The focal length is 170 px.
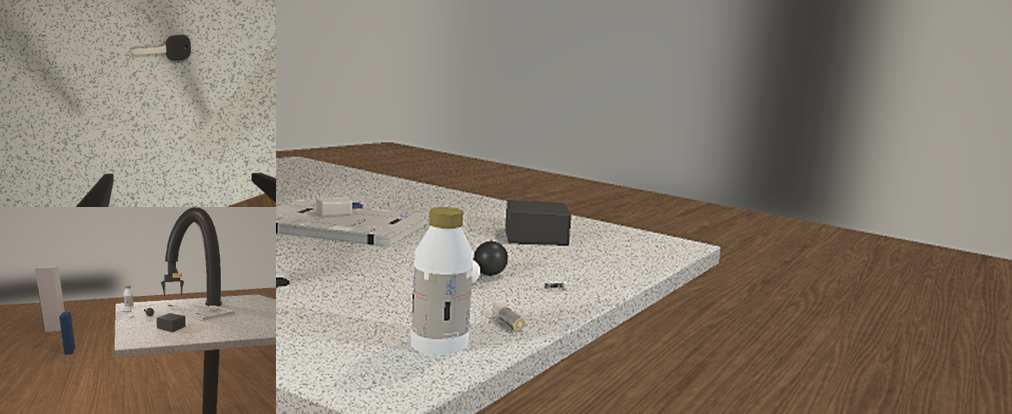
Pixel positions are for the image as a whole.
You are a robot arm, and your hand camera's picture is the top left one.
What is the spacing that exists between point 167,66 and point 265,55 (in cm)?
9.3

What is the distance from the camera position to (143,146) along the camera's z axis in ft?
0.52

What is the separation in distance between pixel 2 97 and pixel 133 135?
0.13 meters

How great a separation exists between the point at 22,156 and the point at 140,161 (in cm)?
11.3

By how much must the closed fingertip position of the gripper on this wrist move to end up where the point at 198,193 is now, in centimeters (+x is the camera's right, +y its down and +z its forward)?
(2.6, 3.4, 4.1)

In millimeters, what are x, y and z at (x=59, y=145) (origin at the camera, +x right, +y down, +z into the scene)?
(-74, 40, 158)

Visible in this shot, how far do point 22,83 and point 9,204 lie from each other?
0.381 feet

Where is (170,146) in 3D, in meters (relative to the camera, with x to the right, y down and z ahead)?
(0.031, 0.041, 0.158)

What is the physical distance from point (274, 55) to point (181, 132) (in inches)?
4.47

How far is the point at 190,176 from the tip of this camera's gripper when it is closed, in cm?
4.8

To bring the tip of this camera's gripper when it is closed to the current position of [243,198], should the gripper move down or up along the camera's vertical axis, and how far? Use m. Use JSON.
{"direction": "down", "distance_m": 0.038}

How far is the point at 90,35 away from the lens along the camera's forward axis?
0.16 meters

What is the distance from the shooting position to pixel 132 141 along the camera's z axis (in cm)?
15.8

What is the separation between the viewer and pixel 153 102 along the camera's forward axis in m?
0.16

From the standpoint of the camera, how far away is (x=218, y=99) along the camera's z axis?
6.17 inches

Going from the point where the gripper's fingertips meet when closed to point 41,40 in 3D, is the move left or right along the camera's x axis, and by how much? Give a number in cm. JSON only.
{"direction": "left", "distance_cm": 12.4}

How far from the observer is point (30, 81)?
15.8 centimetres

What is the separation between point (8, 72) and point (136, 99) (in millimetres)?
124

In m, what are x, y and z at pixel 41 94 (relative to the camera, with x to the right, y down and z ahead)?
(-0.092, -0.009, 0.158)

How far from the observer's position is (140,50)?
0.15 metres

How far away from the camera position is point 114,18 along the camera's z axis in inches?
6.19

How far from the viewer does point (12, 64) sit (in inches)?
6.23
